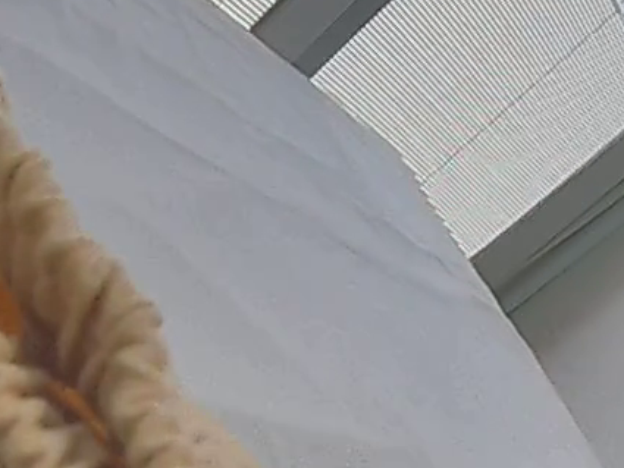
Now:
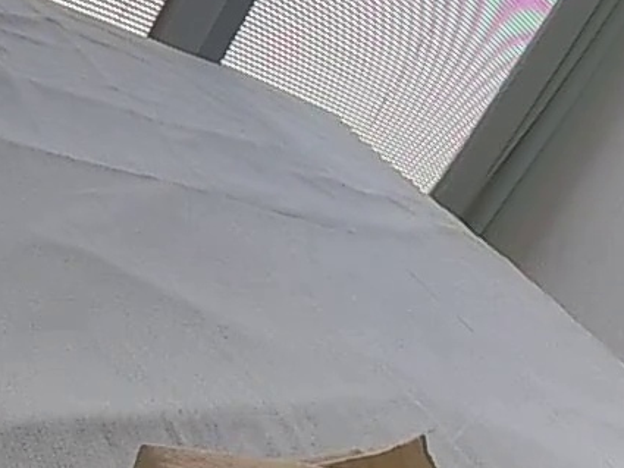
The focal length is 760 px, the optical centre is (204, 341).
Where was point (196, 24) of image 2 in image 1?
[297, 35]
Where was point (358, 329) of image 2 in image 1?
[379, 373]
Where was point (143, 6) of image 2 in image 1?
[250, 2]
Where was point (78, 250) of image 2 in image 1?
[142, 220]
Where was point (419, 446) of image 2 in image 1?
out of view
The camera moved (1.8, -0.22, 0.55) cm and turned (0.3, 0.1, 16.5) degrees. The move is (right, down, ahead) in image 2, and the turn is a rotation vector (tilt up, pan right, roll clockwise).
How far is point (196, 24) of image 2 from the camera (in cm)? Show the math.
Match in image 1: (297, 35)
Lens distortion: too large to triangulate
Depth ≈ 141.7 cm
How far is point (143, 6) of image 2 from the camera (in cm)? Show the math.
Match in image 1: (250, 2)
Lens distortion: too large to triangulate
Depth ≈ 141.7 cm
